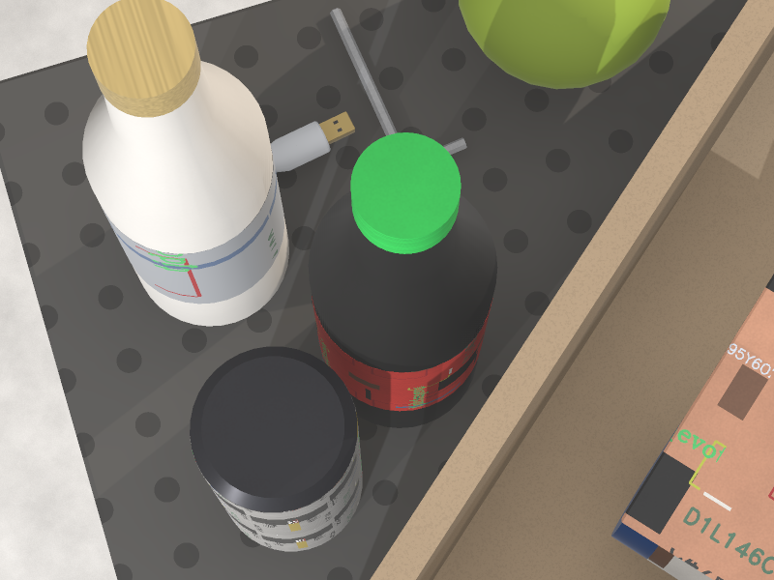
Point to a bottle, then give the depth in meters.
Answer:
(183, 167), 0.603 meters

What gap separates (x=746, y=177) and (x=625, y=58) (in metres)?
0.075

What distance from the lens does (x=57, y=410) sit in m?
1.632

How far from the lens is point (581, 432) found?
75.5 cm

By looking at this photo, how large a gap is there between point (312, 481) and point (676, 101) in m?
0.256

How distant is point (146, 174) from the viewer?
60.6 cm

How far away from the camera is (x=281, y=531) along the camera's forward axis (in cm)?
67.4

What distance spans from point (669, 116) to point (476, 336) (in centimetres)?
17.9

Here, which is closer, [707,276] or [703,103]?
[703,103]

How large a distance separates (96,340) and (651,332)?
0.213 m

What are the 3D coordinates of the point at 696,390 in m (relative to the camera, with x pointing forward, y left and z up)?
(0.759, -0.118, -0.038)

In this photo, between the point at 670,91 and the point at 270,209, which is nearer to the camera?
the point at 270,209

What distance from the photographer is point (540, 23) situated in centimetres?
72.6

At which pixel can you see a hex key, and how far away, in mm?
(370, 82), 785 mm

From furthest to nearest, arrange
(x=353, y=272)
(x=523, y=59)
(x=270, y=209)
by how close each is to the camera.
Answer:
(x=523, y=59), (x=270, y=209), (x=353, y=272)

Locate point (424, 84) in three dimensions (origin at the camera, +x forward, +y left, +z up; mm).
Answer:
(789, -15, 82)

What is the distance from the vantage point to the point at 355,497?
715mm

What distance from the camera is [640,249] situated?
0.699 m

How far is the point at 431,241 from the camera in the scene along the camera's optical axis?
1.792ft
